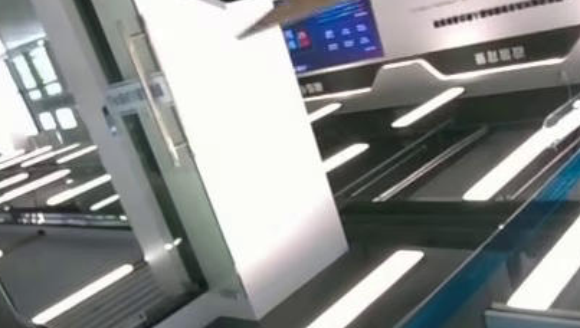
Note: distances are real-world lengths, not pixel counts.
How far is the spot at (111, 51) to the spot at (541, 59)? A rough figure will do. They're about 5.9 meters apart.
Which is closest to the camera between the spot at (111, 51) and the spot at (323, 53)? The spot at (111, 51) is the nearer one.
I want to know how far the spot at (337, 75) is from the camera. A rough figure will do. Close to 9.0 meters.
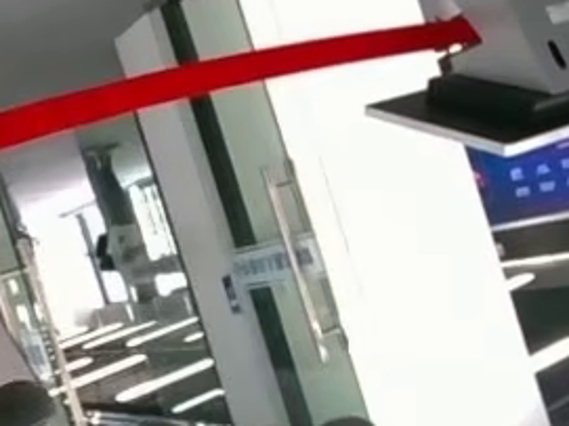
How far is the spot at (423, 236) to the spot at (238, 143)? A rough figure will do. They're about 0.9 meters apart.
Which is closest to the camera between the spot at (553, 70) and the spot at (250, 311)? The spot at (553, 70) is the nearer one.
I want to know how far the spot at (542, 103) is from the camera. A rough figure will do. Close to 1.4 meters.
